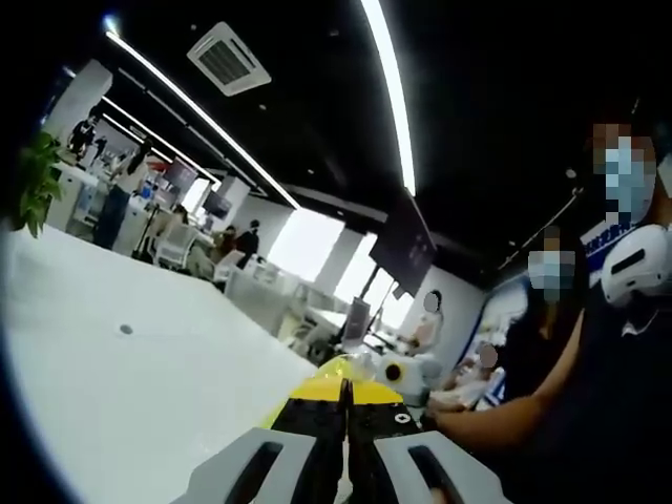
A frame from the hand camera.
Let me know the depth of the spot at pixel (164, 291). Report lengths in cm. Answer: 65.2
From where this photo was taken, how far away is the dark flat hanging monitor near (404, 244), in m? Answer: 1.033
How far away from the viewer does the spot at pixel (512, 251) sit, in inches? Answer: 116.7
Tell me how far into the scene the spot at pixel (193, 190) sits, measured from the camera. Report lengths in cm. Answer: 512.0
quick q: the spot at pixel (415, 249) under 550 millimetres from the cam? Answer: no
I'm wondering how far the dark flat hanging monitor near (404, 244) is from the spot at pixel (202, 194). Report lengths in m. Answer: 6.440
